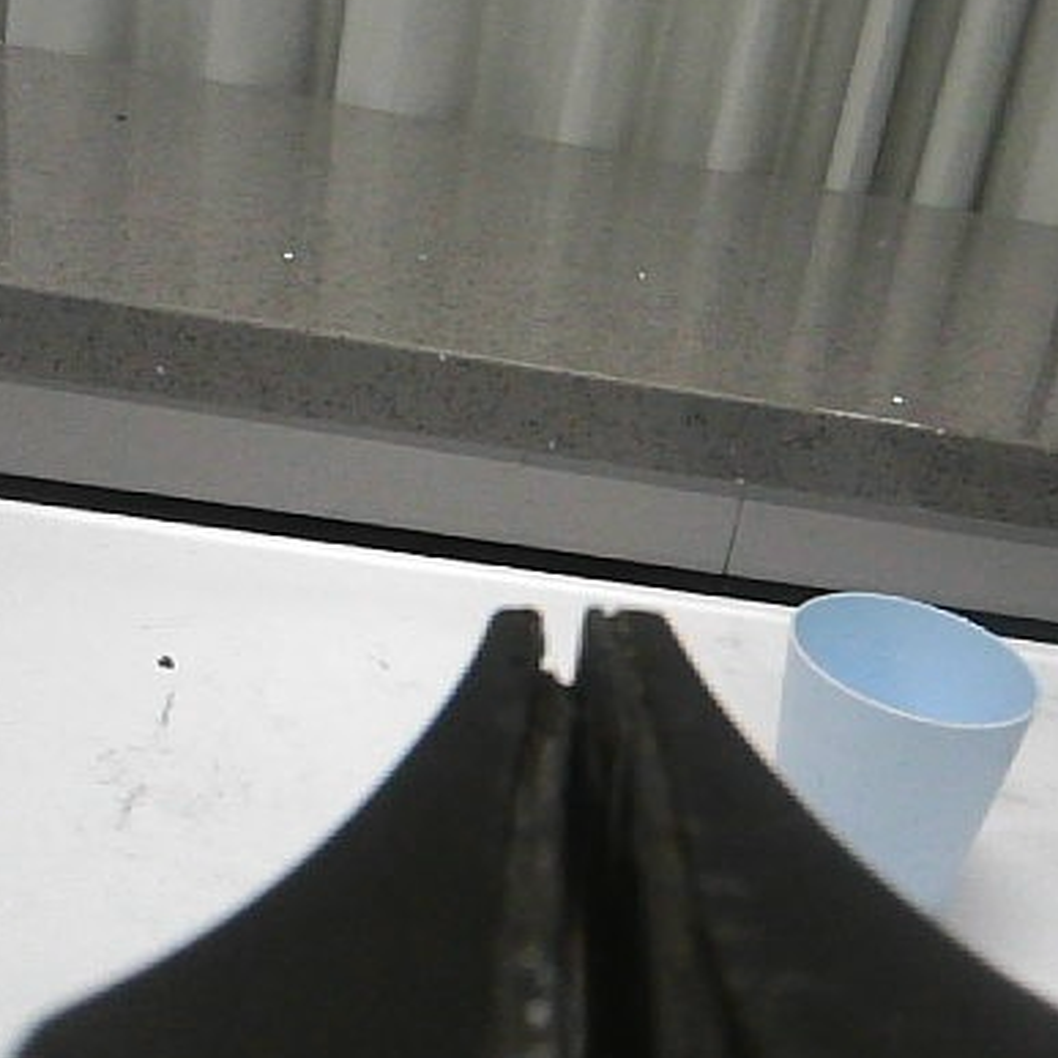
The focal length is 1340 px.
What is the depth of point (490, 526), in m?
0.606
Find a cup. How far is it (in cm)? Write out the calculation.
Location: (900, 734)
Edges: (783, 689), (999, 788)
Size in the image = √((999 − 783)² + (788 − 689)²) = 238 px
Physical size ≈ 6.7 cm
Distance = focal length × physical size / size in the image = 1340 × 6.7 / 238 = 37.7 cm
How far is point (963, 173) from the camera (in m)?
1.218
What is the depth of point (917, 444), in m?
0.588
